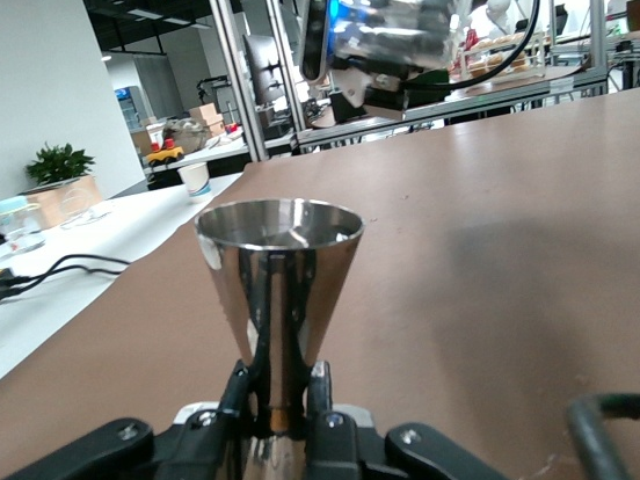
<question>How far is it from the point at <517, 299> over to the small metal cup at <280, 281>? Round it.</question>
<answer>32 cm.</answer>
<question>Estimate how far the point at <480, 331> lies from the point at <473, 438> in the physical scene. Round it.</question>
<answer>11 cm.</answer>
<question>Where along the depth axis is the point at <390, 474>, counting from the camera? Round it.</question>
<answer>11 cm.</answer>
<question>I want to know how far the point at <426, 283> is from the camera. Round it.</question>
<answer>43 cm.</answer>
